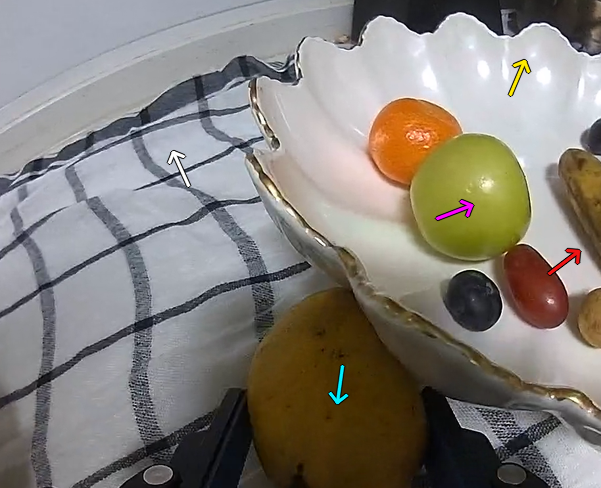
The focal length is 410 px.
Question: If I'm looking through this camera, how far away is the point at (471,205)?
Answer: ~0.130 m.

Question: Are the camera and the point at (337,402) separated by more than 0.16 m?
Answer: Nope.

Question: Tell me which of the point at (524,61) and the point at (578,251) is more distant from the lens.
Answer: The point at (524,61).

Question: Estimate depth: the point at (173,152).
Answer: ~0.268 m.

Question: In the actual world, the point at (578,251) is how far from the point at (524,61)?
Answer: ~0.151 m.

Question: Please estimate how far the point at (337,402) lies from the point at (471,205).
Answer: ~0.081 m.

